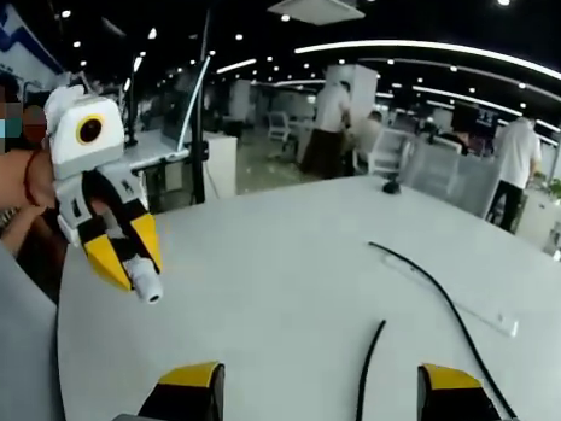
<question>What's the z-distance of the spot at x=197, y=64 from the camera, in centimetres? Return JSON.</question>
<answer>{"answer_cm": 58.7}</answer>
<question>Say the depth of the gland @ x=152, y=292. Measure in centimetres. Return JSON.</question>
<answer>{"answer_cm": 15.2}</answer>
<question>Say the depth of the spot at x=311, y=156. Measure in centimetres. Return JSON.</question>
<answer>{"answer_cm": 384.1}</answer>
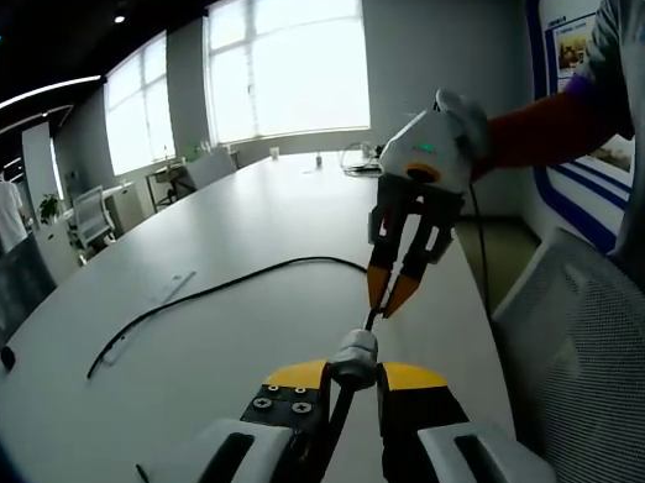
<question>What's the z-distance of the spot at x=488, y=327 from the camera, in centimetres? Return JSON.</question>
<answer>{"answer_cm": 29.7}</answer>
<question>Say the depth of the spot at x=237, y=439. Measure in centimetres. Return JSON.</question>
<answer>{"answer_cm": 5.4}</answer>
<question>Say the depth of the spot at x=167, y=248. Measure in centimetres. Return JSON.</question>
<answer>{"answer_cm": 68.0}</answer>
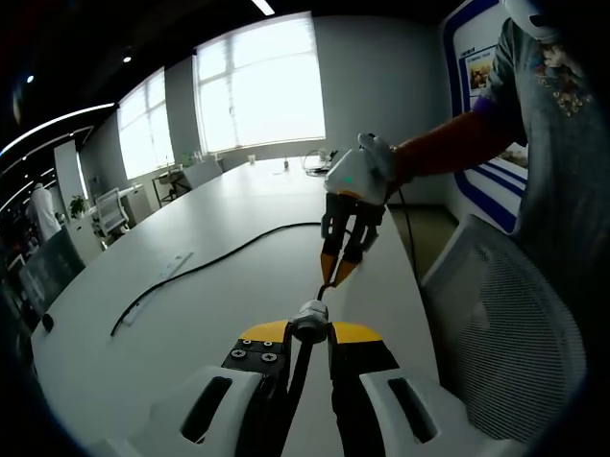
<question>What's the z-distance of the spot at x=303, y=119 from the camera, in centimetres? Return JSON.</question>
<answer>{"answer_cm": 222.3}</answer>
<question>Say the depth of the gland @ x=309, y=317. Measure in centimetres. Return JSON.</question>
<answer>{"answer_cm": 10.9}</answer>
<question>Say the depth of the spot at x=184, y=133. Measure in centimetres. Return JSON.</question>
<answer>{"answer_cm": 267.6}</answer>
